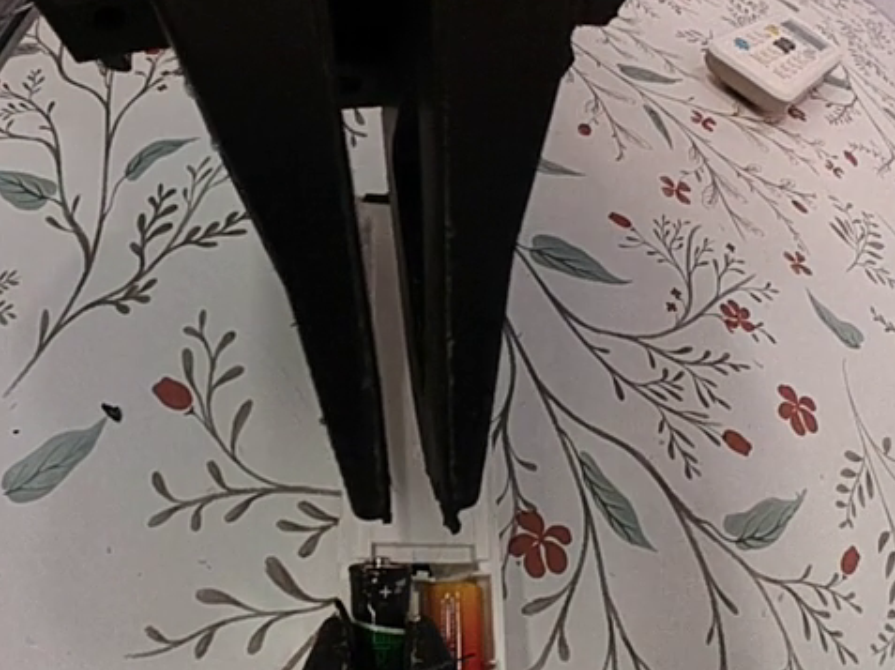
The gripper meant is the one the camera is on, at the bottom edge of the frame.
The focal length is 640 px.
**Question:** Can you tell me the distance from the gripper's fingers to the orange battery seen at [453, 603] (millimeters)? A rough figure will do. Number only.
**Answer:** 14

